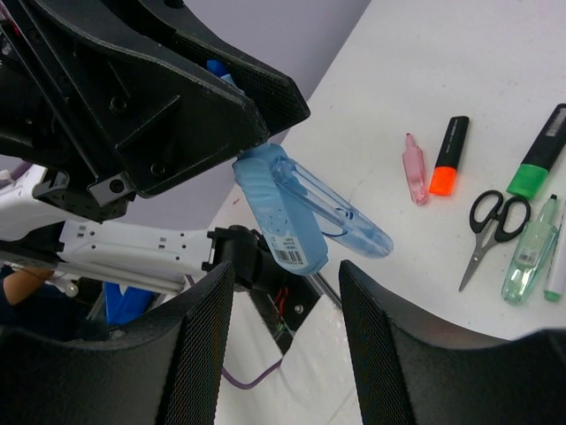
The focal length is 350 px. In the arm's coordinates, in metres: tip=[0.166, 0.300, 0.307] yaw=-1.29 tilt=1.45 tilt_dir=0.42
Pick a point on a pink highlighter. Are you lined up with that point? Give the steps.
Pink highlighter: pixel (413, 161)
Going straight down, the gripper lands at: (518, 341)
Error right in the image ≈ -0.055 m
Error up in the image ≈ 0.234 m
Image right, in the arm's axes = (cos(yaw), sin(yaw)) = (cos(-1.29), sin(-1.29)) = (0.277, -0.961)
Image up, in the arm's axes = (-sin(yaw), cos(yaw)) = (0.961, 0.277)
Move = error right × image right + error up × image up = -0.055 × (0.277, -0.961) + 0.234 × (0.961, 0.277) = (0.210, 0.118) m
Target = tip + move = (0.166, 0.300) + (0.210, 0.118) = (0.376, 0.418) m
Distance to move = √(0.210² + 0.118²) = 0.241 m
Lined up (within 0.02 m)? 0.241 ≥ 0.02, so no
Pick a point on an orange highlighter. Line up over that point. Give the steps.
Orange highlighter: pixel (443, 181)
Going straight down, the gripper lands at: (518, 341)
Error right in the image ≈ -0.024 m
Error up in the image ≈ 0.188 m
Image right, in the arm's axes = (cos(yaw), sin(yaw)) = (cos(-1.29), sin(-1.29)) = (0.277, -0.961)
Image up, in the arm's axes = (-sin(yaw), cos(yaw)) = (0.961, 0.277)
Move = error right × image right + error up × image up = -0.024 × (0.277, -0.961) + 0.188 × (0.961, 0.277) = (0.174, 0.075) m
Target = tip + move = (0.166, 0.300) + (0.174, 0.075) = (0.340, 0.375) m
Distance to move = √(0.174² + 0.075²) = 0.189 m
Lined up before the move (within 0.02 m)? 0.189 ≥ 0.02, so no
